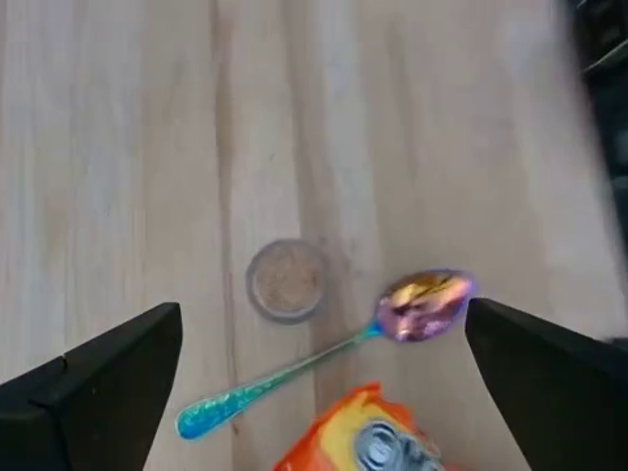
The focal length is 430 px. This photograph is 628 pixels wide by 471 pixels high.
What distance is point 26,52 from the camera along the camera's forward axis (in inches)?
10.94

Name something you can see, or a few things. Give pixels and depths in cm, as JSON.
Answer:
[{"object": "small cork-lidded spice jar", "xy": [288, 278], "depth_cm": 25.6}, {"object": "spoon", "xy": [383, 325], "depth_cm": 25.1}]

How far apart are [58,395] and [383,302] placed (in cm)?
20.9

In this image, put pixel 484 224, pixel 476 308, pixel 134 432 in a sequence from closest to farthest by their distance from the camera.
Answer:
pixel 134 432 → pixel 476 308 → pixel 484 224

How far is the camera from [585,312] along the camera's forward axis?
264mm

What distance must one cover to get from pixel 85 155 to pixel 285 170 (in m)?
0.131

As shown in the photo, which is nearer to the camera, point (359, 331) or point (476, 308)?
point (476, 308)

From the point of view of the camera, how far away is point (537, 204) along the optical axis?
277 millimetres

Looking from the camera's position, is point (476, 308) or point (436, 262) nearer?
point (476, 308)

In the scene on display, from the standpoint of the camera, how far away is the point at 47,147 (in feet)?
0.867

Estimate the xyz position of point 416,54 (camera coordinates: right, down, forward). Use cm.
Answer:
(7.0, -12.4, 29.6)

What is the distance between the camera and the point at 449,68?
0.295 metres

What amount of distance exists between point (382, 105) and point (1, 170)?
0.253 metres

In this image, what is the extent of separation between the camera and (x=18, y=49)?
0.278m

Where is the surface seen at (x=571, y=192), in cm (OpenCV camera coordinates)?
(16.3, -2.7, 28.1)

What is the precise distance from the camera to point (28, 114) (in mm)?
268

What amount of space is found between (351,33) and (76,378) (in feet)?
0.955

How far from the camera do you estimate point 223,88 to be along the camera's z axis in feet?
0.922
